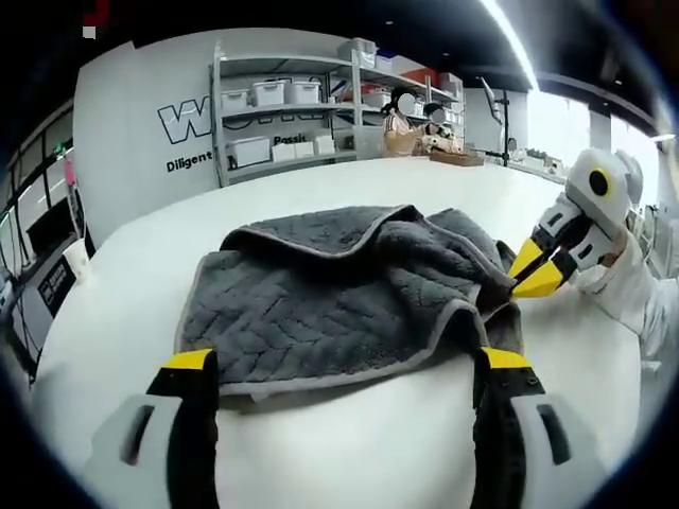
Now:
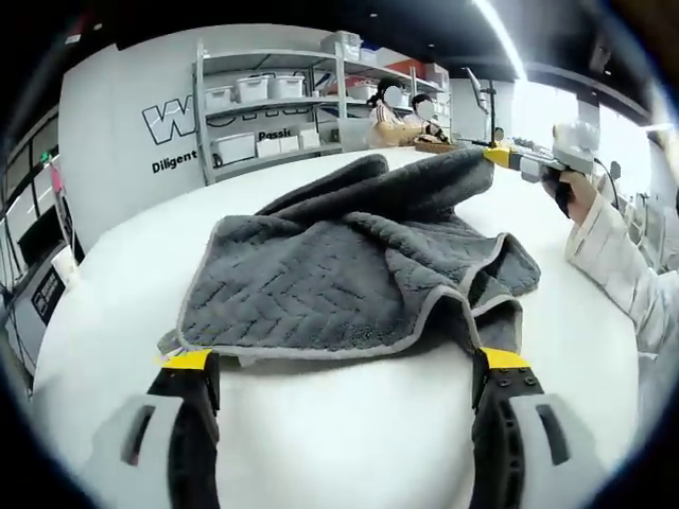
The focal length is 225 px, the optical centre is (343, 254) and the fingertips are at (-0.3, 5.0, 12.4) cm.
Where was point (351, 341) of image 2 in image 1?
[368, 362]
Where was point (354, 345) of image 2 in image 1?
[371, 365]
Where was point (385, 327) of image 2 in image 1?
[398, 343]
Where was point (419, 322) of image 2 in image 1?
[433, 337]
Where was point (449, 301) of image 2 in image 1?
[464, 314]
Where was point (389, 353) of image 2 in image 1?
[406, 369]
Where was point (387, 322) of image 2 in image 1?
[399, 339]
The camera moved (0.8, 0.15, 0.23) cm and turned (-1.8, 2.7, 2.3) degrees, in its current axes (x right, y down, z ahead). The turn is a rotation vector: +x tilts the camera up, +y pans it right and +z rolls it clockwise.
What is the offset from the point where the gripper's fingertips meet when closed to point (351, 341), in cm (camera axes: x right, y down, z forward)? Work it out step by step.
In image 1: (368, 362)
Lens distortion: too large to triangulate
Depth by eye ~ 14.3 cm
Right of the camera ~ 0.5 cm
Down from the camera ~ 5.9 cm
Offset = (right, down, depth) - fingertips = (0.5, 5.9, 14.3) - (-0.3, 5.0, 12.4) = (0.8, 0.9, 1.9) cm
Is that point where the fingertips would close? no
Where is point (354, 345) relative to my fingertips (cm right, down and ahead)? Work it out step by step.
In image 1: (371, 365)
Lens distortion: too large to triangulate
Depth by eye ~ 14.1 cm
Right of the camera ~ 0.7 cm
Down from the camera ~ 6.0 cm
Offset = (right, down, depth) - fingertips = (0.7, 6.0, 14.1) - (-0.3, 5.0, 12.4) = (1.0, 1.0, 1.7) cm
Is that point where the fingertips would close? no
